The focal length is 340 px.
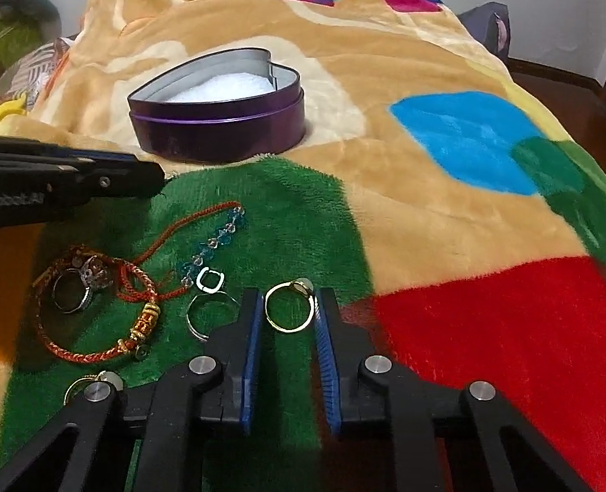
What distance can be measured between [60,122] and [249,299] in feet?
0.739

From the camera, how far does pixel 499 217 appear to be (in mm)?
129

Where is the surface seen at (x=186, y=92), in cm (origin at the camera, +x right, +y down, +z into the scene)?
(-7.9, -10.4, 20.5)

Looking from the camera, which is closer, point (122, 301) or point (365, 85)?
point (122, 301)

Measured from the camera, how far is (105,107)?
0.219 meters

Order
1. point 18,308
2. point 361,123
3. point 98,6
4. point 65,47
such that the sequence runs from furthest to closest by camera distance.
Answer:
point 65,47 > point 98,6 > point 361,123 > point 18,308

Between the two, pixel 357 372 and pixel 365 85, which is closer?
pixel 357 372

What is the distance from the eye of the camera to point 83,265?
5.05 inches

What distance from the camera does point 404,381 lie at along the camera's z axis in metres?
0.073

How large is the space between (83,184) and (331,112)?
0.147 meters

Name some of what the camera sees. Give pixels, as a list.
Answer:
- gold ring (289, 309)
- silver ring (206, 318)
- red braided bracelet (95, 326)
- blue bead chain (217, 243)

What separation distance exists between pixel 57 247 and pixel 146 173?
0.193 feet

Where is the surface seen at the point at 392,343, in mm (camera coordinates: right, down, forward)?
(29, 32, 106)

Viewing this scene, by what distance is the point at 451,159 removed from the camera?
0.158 meters

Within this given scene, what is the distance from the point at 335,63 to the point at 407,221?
16.4 centimetres

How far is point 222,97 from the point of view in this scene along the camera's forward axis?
0.620 ft

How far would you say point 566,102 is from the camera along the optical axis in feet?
4.057

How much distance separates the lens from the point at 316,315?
4.43 inches
